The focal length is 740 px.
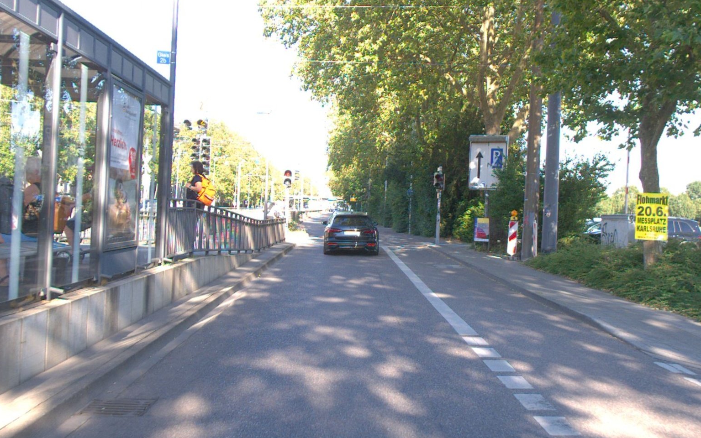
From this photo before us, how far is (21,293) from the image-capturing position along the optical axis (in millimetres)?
7377

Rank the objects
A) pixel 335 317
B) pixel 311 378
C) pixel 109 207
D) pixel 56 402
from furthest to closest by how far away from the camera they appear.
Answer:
pixel 335 317, pixel 109 207, pixel 311 378, pixel 56 402

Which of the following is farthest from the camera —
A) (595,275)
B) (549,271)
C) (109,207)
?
(549,271)

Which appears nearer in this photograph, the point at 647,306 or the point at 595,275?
the point at 647,306

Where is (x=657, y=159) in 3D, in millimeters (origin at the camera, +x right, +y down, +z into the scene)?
(6233, -1148, 14837)

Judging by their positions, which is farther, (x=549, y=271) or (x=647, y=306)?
(x=549, y=271)

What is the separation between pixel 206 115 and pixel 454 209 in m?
17.1

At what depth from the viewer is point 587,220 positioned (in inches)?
994

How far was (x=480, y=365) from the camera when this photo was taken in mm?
7710

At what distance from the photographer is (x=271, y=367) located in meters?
7.60

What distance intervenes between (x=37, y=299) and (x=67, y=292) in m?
0.43

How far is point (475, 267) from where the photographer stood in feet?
66.1

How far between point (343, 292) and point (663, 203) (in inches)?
262

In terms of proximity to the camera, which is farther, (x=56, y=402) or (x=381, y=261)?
(x=381, y=261)

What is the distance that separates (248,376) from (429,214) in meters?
35.8

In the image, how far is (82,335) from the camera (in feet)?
23.3

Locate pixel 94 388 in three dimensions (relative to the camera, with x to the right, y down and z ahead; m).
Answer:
(-2.11, 1.34, 6.15)

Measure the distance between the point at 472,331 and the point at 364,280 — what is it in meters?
7.14

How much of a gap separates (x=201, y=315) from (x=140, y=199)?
6.58 feet

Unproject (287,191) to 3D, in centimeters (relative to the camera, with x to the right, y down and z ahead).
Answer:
(-299, -122, 3492)

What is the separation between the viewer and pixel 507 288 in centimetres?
1576

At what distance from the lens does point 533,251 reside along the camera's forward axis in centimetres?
2399

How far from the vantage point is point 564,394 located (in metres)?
6.57
